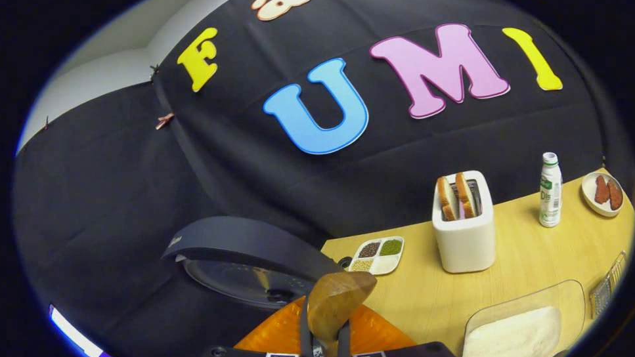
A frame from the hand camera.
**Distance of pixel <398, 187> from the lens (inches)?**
about 25.9 inches

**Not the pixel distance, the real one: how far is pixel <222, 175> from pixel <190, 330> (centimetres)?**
about 95.2 centimetres

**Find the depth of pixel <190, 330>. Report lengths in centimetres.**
about 67.3 centimetres

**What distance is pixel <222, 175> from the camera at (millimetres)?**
about 767 millimetres

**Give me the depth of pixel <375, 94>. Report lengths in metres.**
about 0.572 metres

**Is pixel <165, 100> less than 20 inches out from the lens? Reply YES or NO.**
NO

